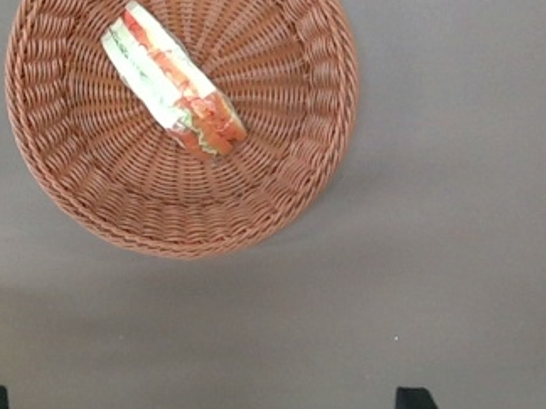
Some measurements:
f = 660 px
[request] The basket at (85, 182) or the sandwich at (169, 79): which is more compact in the real world?
[reply] The sandwich.
[request] Toward the sandwich at (169, 79): must the basket at (85, 182) shift left or right in the frame?
[reply] Right.
[request] Is the sandwich at (169, 79) down or up from the basket at (85, 182) as it appears in the image?
[reply] Up.
